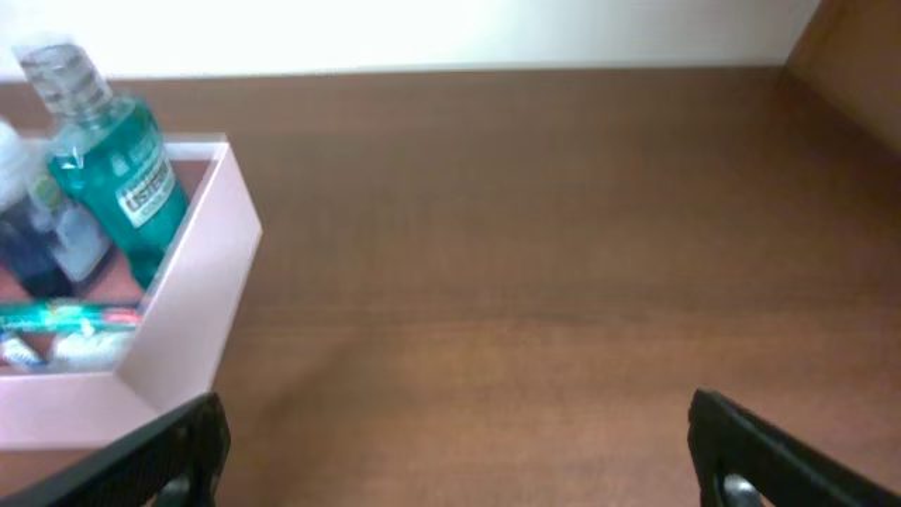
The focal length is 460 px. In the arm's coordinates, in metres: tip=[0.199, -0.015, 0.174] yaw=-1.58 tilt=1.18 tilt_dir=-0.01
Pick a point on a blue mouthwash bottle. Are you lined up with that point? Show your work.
Blue mouthwash bottle: pixel (107, 162)
Spot straight below the gripper: below the picture
Gap right in the picture ≈ -0.206 m
Gap up in the picture ≈ 0.185 m
Picture right, in the arm's axes = (cos(yaw), sin(yaw)) = (cos(-1.58), sin(-1.58)) = (-0.009, -1.000)
Picture up, in the arm's axes = (-sin(yaw), cos(yaw)) = (1.000, -0.009)
Move = gap right × picture right + gap up × picture up = -0.206 × (-0.009, -1.000) + 0.185 × (1.000, -0.009) = (0.187, 0.204) m
New position = tip + move = (0.199, -0.015) + (0.187, 0.204) = (0.386, 0.189) m
Length of the move = √(0.187² + 0.204²) = 0.277 m
Lined up (within 0.02 m)? 0.277 ≥ 0.02, so no
